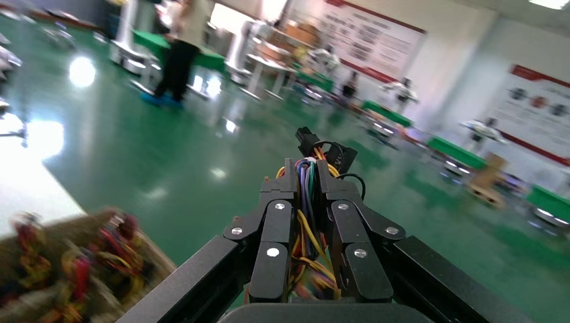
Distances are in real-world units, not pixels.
Operator: Between the spot at pixel (375, 42) and the spot at pixel (51, 147), how far is it? Reply in plain English.
Robot: The vector from the spot at pixel (51, 147) to the spot at pixel (375, 42) has a length of 576 cm.
Operator: Between the spot at pixel (51, 147) and the spot at pixel (488, 165), which is further from where the shot was taken? Reply in plain English.
Robot: Comparing the spot at pixel (488, 165) with the spot at pixel (51, 147), the object at greater depth is the spot at pixel (488, 165).
Operator: the depth at the spot at pixel (375, 42)? Reply in plain English.
Robot: The picture puts the spot at pixel (375, 42) at a depth of 599 cm.
Operator: Report the depth value at the spot at pixel (197, 199). Reply in plain English.
Robot: The spot at pixel (197, 199) lies at roughly 222 cm from the camera.
Operator: Depth-wise, which is further back, the spot at pixel (68, 175) or the spot at pixel (551, 142)? Reply in plain English.
Robot: For the spot at pixel (68, 175) versus the spot at pixel (551, 142), the deeper object is the spot at pixel (551, 142).
Operator: I want to know how far the spot at pixel (551, 142) is from the spot at pixel (488, 165). Reply in plain English.
Robot: The estimated distance from the spot at pixel (488, 165) to the spot at pixel (551, 142) is 128 cm.
